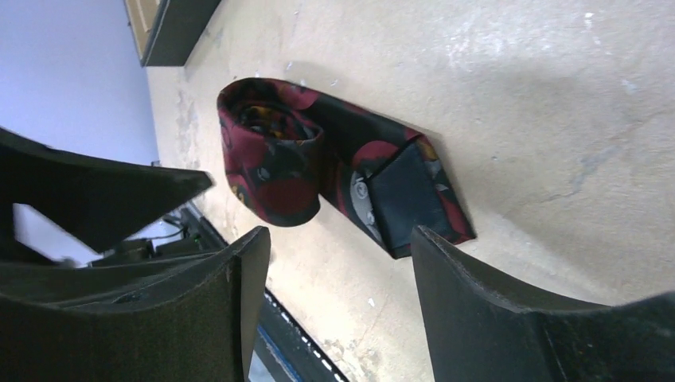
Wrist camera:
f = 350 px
Q: For the next grasp on the dark maroon patterned fabric necktie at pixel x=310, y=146, shift left or shift right?
A: left
Q: how far till the fingertips are even with the dark maroon patterned fabric necktie
A: 71 mm
